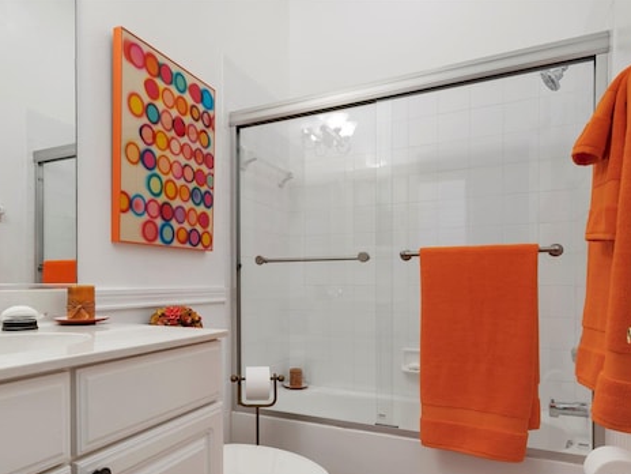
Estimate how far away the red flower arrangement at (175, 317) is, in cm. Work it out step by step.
Endpoints: (150, 315), (202, 318)
Physical size ~ 18.1 cm
Size in pixels = sqrt((202 - 150)**2 + (318 - 315)**2) = 52 px
Focal length ~ 450 px
Distance from the camera = focal length * physical size / size in pixels = 450 * 18.1 / 52 = 156.6 cm
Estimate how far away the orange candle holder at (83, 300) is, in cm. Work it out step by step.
Endpoints: (81, 284), (81, 321)
Physical size ~ 10.0 cm
Size in pixels = 321 - 284 = 37 px
Distance from the camera = focal length * physical size / size in pixels = 450 * 10.0 / 37 = 121.6 cm
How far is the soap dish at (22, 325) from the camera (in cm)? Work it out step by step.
Endpoints: (1, 325), (38, 324)
Physical size ~ 8.7 cm
Size in pixels = sqrt((38 - 1)**2 + (325 - 324)**2) = 37 px
Distance from the camera = focal length * physical size / size in pixels = 450 * 8.7 / 37 = 105.8 cm
